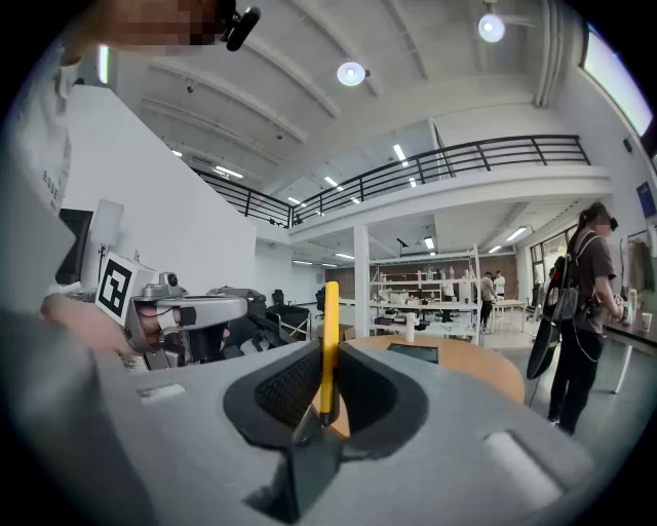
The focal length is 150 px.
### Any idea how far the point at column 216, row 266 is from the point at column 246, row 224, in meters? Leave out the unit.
0.847

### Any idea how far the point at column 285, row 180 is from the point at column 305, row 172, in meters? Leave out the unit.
0.941

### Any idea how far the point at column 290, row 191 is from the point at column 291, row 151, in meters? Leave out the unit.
2.326

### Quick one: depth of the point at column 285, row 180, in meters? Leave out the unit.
5.259

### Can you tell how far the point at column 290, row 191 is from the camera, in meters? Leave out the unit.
7.170

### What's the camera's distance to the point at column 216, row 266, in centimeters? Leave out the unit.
168.8

